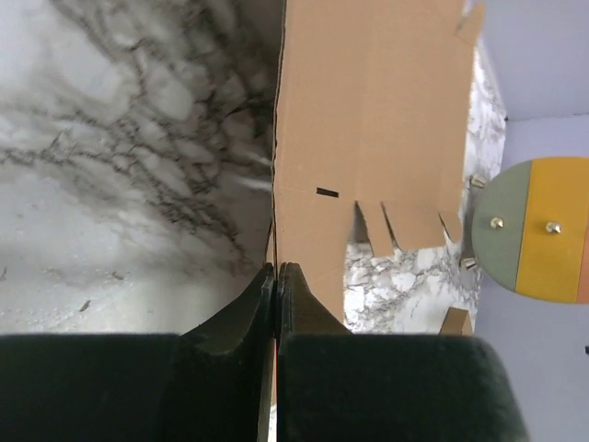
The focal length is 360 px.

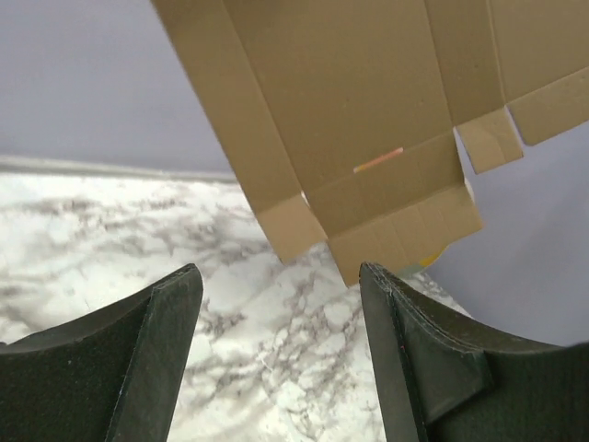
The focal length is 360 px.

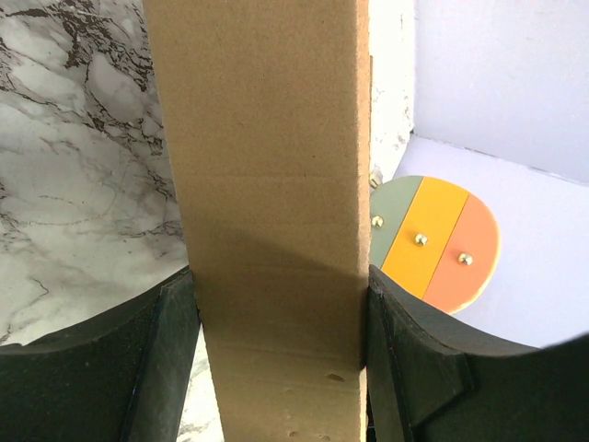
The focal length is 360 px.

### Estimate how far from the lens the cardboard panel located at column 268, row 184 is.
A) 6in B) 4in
B

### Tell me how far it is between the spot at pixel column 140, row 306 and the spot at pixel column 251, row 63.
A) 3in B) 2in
A

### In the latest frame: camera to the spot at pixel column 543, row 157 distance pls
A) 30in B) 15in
A

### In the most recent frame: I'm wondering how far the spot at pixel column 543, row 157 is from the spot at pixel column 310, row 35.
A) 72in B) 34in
B

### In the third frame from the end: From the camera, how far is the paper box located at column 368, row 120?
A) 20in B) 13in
B

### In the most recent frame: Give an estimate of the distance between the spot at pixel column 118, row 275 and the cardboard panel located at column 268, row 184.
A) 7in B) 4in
A

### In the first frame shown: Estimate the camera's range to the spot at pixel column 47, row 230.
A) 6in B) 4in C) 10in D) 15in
A

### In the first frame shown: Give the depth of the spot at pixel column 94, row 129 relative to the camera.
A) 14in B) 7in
B

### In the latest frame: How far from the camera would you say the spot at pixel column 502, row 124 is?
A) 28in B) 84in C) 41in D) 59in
A

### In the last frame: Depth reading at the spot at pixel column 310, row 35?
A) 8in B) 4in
B

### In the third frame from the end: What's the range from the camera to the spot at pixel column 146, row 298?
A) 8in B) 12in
A

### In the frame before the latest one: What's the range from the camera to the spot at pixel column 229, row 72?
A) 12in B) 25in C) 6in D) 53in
A

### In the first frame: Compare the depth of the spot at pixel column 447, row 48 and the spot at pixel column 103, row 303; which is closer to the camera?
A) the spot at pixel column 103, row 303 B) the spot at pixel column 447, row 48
A

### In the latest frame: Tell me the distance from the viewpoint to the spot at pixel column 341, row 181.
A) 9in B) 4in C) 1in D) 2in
B

